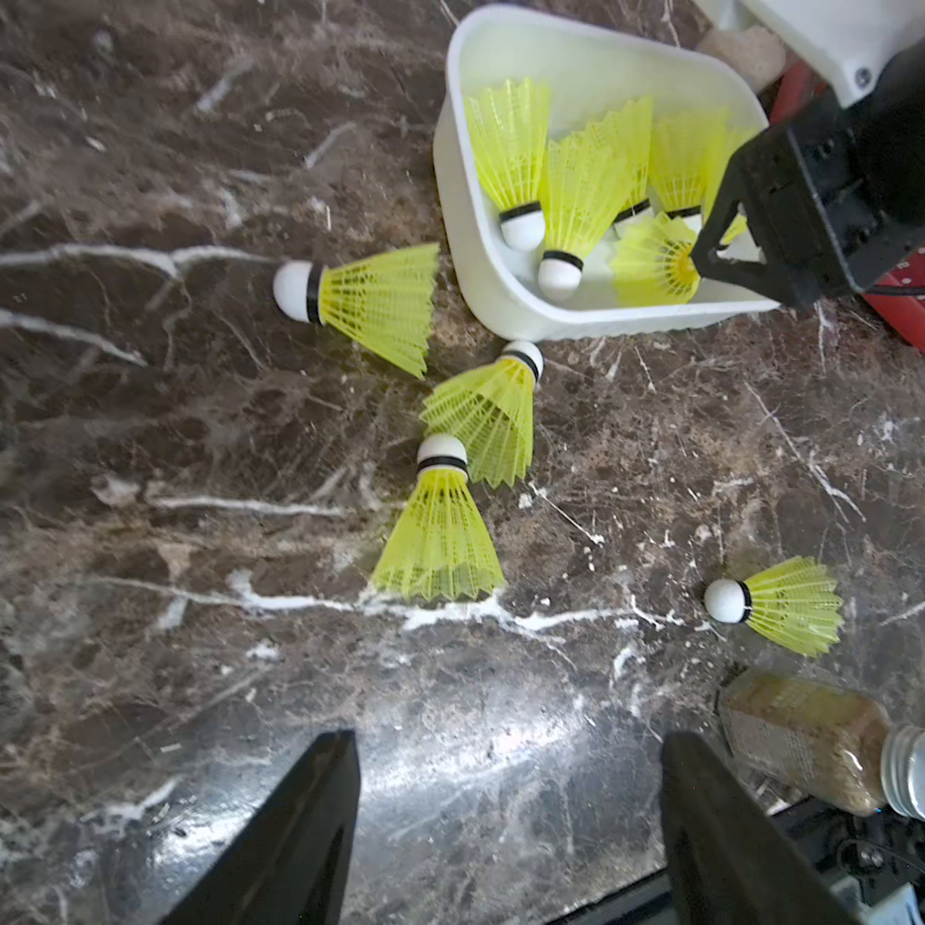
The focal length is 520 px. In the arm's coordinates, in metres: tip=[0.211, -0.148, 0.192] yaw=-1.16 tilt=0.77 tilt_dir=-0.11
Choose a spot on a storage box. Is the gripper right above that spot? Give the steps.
Storage box: at (574, 319)
Where the gripper would land: (346, 632)
Offset right in the picture ~ 0.096 m
Offset up in the picture ~ 0.147 m
Picture right, in the arm's axes = (cos(yaw), sin(yaw)) = (cos(-1.16), sin(-1.16)) = (0.399, -0.917)
Picture up, in the arm's axes = (-sin(yaw), cos(yaw)) = (0.917, 0.399)
Move = offset right * picture right + offset up * picture up = 0.096 * (0.399, -0.917) + 0.147 * (0.917, 0.399) = (0.173, -0.029) m
Goal = tip + move = (0.211, -0.148) + (0.173, -0.029) = (0.384, -0.177) m
Length of the move = sqrt(0.173**2 + (-0.029)**2) = 0.175 m
Lined up (within 0.02 m)? 0.175 >= 0.02, so no
